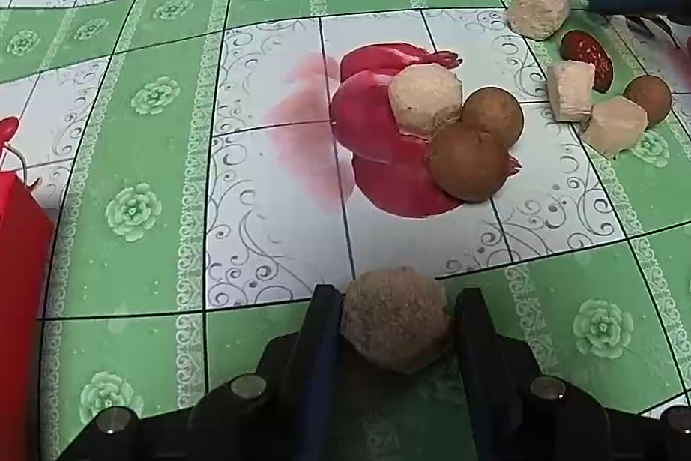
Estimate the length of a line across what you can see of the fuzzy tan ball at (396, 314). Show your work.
Physical span ≈ 2.7 cm
Opposite edges: (393, 371), (400, 266)
Apparent span = sqrt((400 - 393)^2 + (371 - 266)^2) = 105 px
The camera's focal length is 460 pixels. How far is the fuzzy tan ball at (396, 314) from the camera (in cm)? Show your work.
Depth = focal length * physical span / apparent span = 460 * 2.7 / 105 = 11.8 cm
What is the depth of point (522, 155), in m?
0.166
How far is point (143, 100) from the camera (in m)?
0.172
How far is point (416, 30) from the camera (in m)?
0.205
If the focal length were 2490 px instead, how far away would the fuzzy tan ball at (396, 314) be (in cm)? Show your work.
Depth = focal length * physical span / apparent span = 2490 * 2.7 / 105 = 64.0 cm
